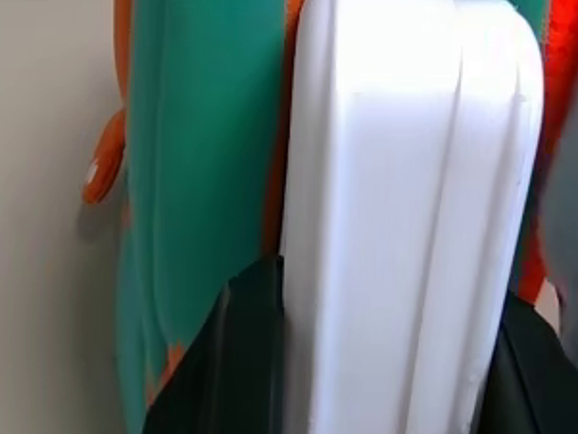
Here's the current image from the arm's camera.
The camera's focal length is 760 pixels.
true distance the surface at x=482, y=54 to the surface at x=402, y=235 = 2.3 centimetres.
the white hard-shell pencil case at x=400, y=246 distance to camera = 9.4 centimetres.
closest to lens, the surface at x=52, y=60 or the surface at x=229, y=383 = The surface at x=229, y=383.
camera range to the surface at x=482, y=54 = 8.9 centimetres.
depth reading for the surface at x=402, y=91 = 8.8 centimetres.
the surface at x=402, y=235 camera depth = 9.4 centimetres.
foreground pick, the surface at x=70, y=24 vs the surface at x=469, y=329 = The surface at x=469, y=329.
the white hard-shell pencil case at x=400, y=246 distance from the surface at x=469, y=329 = 1.5 centimetres.
